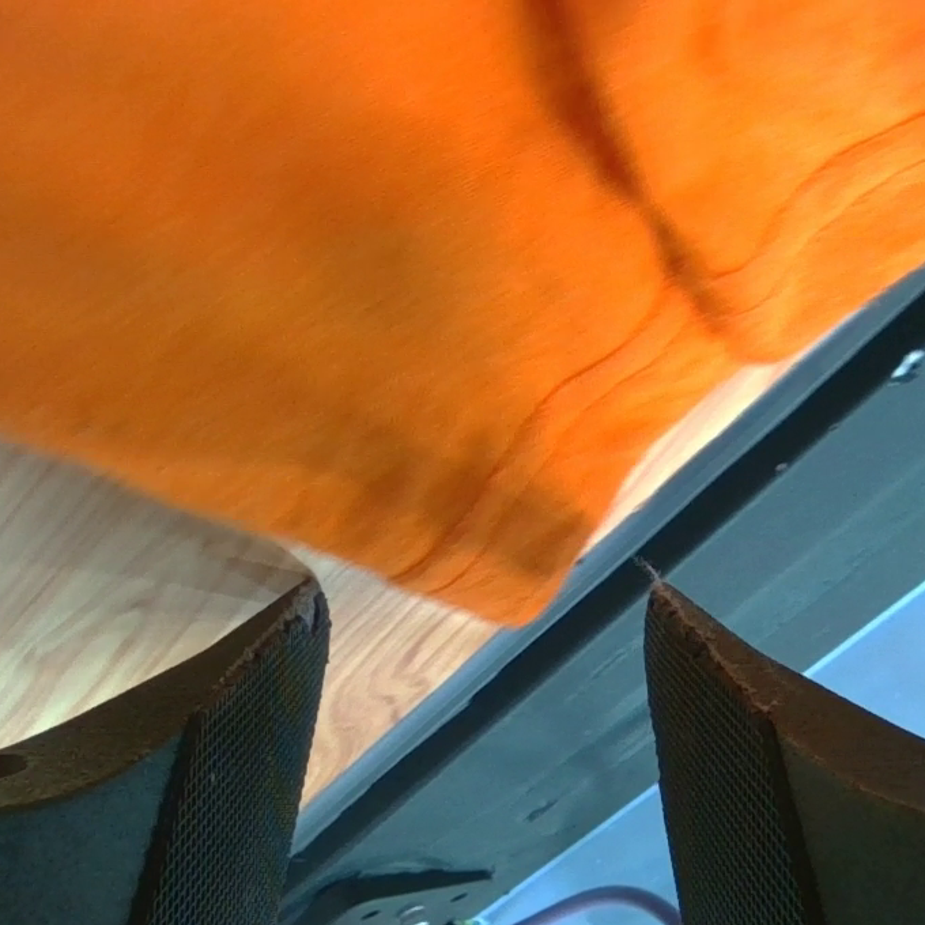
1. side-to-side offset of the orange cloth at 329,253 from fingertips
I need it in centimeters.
1.5 left
